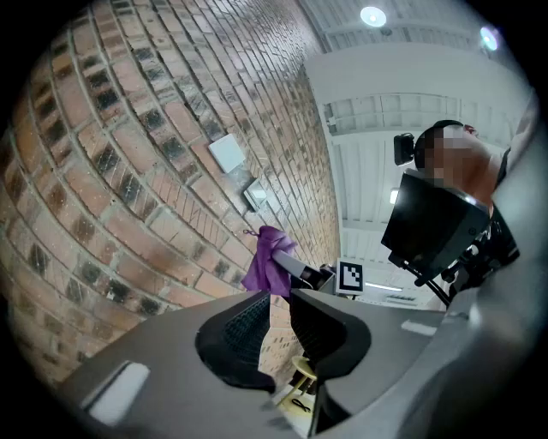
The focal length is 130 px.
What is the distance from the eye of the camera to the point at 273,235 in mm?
280

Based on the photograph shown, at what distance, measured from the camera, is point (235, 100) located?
31.9cm

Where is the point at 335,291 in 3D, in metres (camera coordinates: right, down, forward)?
(0.103, 0.126, 0.195)

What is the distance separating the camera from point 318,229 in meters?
1.02

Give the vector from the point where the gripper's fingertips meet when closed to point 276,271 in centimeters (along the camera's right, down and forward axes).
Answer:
(-0.5, 5.4, 14.4)

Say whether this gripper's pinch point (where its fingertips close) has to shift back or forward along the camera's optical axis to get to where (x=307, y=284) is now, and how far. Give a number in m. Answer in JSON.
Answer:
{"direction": "forward", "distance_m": 0.114}

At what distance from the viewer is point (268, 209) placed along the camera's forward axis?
0.50 meters

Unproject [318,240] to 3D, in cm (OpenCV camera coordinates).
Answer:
(37.0, 18.3, 106.0)

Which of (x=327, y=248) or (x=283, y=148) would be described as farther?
(x=327, y=248)

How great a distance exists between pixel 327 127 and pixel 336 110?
10.92 inches

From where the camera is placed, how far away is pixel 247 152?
1.284 ft

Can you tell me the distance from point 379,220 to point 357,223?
0.38 m

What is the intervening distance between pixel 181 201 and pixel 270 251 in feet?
0.76

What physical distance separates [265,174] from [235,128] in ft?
0.63

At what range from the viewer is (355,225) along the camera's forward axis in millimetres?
2044

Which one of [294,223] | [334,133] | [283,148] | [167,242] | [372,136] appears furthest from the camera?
[334,133]

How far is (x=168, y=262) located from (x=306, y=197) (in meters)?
0.74

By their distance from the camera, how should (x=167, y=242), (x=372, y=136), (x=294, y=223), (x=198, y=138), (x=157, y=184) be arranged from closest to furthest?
(x=157, y=184)
(x=167, y=242)
(x=198, y=138)
(x=294, y=223)
(x=372, y=136)

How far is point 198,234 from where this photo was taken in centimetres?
29.3

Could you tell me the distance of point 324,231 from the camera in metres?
1.18

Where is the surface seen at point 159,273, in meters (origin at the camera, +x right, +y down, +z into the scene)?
(-0.258, 0.123, 0.218)

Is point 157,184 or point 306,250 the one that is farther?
point 306,250

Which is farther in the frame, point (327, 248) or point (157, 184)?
point (327, 248)

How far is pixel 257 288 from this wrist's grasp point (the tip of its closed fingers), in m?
0.15

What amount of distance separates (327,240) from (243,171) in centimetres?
118.8

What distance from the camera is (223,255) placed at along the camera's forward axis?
0.35 metres

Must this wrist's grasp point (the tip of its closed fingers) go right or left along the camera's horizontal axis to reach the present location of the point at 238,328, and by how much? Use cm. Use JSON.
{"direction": "left", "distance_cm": 3.0}
